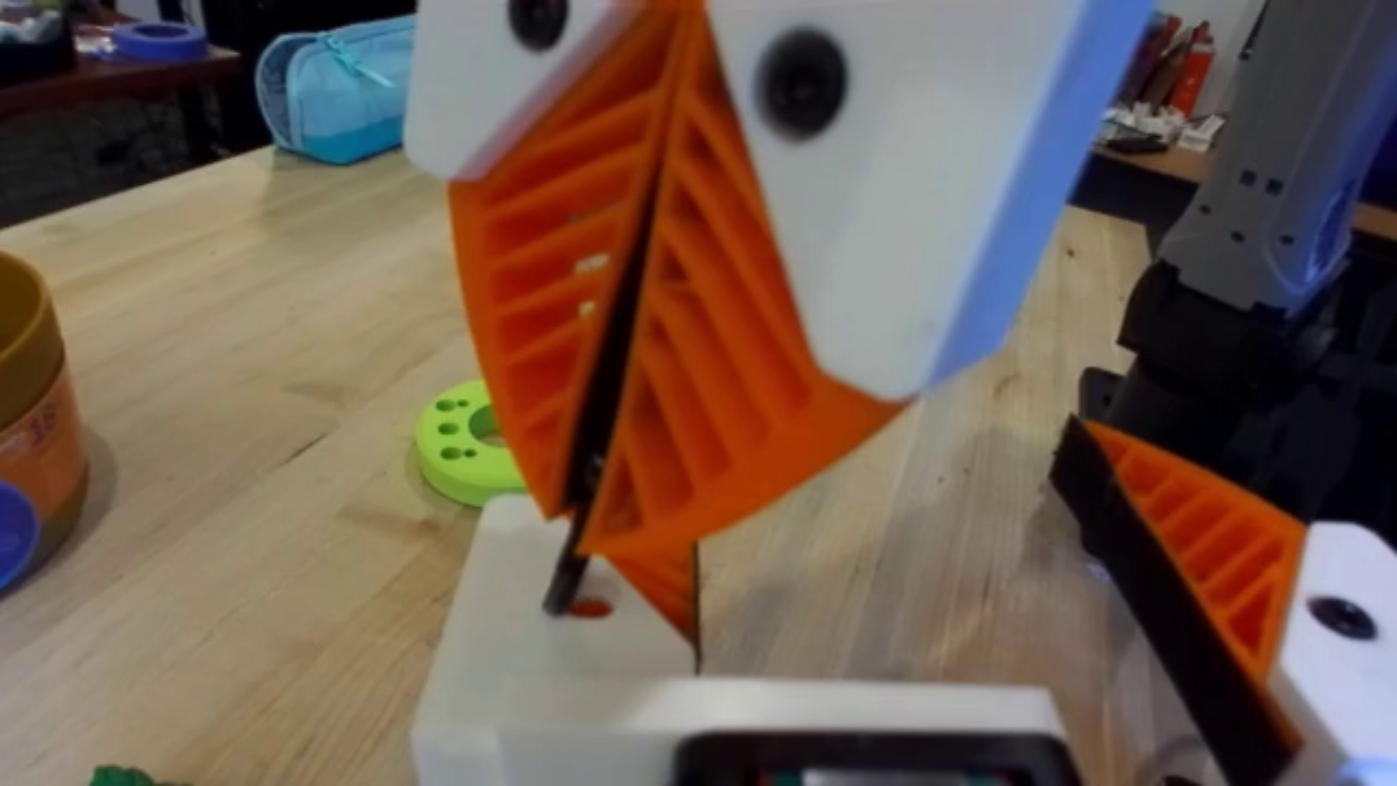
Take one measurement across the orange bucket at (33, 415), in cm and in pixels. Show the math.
Physical span ≈ 11.3 cm
Edge pixels: (44, 280), (44, 560)
Span in pixels = 560 - 280 = 280 px
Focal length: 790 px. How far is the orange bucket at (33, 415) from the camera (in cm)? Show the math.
Distance = focal length * physical span / span in pixels = 790 * 11.3 / 280 = 31.9 cm
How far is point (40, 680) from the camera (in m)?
0.289
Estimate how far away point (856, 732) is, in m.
0.098
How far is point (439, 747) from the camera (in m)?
0.116
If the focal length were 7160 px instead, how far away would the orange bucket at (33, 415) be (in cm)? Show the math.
Distance = focal length * physical span / span in pixels = 7160 * 11.3 / 280 = 289.0 cm
